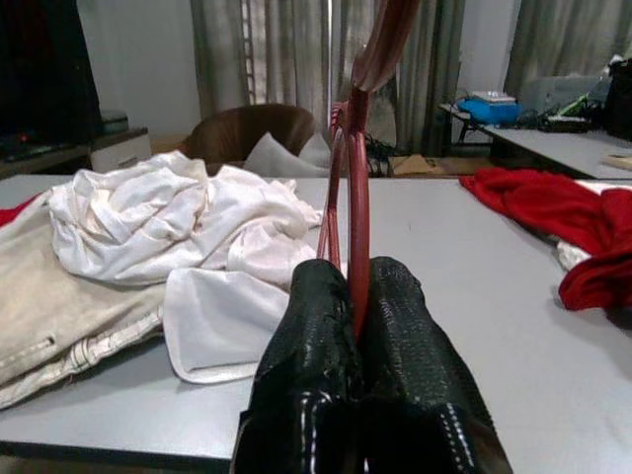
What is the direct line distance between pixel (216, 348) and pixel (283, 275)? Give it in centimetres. 8.4 cm
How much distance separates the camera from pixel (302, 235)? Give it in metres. 0.488 m
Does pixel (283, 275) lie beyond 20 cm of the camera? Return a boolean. True
